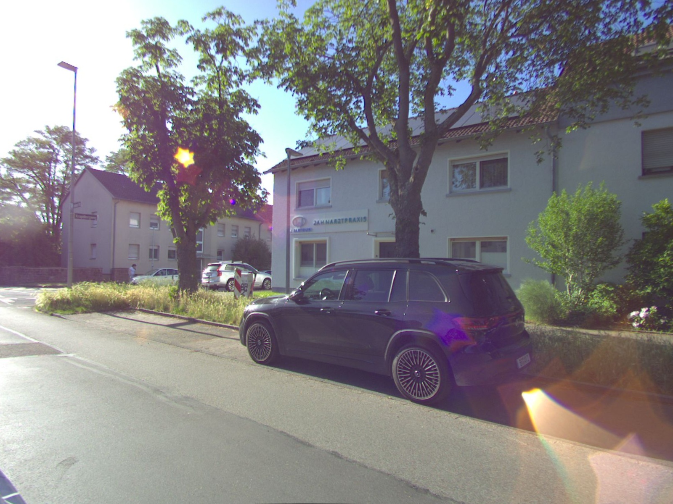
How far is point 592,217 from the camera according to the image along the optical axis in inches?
477

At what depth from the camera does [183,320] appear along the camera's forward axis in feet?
37.2

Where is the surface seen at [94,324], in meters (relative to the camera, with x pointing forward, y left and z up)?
(10.88, 6.50, -1.89)

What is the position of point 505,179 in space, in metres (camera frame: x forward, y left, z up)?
(15.35, -5.99, 2.52)

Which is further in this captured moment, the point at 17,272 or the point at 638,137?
the point at 17,272

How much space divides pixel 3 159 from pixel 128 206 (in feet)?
49.6

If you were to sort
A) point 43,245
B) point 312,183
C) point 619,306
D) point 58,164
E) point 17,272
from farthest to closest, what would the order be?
point 58,164
point 43,245
point 17,272
point 312,183
point 619,306

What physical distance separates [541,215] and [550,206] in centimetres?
188

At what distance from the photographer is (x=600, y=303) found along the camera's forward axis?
37.3 ft

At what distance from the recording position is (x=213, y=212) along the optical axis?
14.2 meters

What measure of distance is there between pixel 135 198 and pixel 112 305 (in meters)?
26.4

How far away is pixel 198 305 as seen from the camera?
1208 cm

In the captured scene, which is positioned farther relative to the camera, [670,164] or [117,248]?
[117,248]

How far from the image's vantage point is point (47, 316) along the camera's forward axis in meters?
12.2

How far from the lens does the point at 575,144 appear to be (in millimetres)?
13942

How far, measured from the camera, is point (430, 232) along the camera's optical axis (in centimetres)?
1653

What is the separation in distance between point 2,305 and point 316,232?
1293 cm

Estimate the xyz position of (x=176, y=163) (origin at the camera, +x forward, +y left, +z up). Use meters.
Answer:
(11.75, 4.62, 2.47)

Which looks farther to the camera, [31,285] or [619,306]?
[31,285]

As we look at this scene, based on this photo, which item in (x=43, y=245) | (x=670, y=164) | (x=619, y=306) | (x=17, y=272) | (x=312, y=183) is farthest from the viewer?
(x=43, y=245)

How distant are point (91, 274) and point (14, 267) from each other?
5988mm

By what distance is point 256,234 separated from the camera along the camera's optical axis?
162ft

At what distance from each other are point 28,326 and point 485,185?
48.9ft
